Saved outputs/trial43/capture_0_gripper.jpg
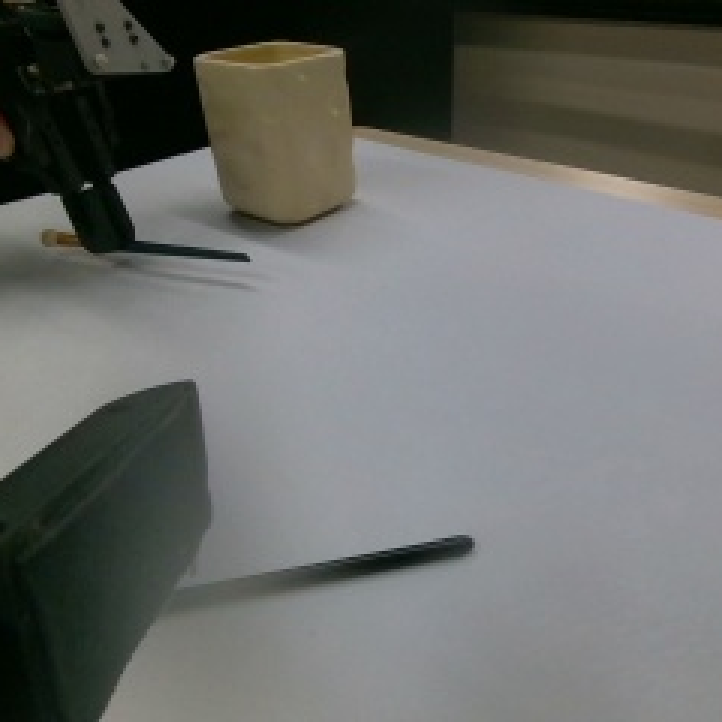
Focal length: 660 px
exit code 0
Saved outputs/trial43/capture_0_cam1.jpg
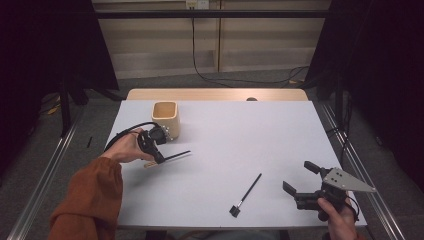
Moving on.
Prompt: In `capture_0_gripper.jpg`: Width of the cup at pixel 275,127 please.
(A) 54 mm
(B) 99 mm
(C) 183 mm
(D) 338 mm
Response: (B) 99 mm

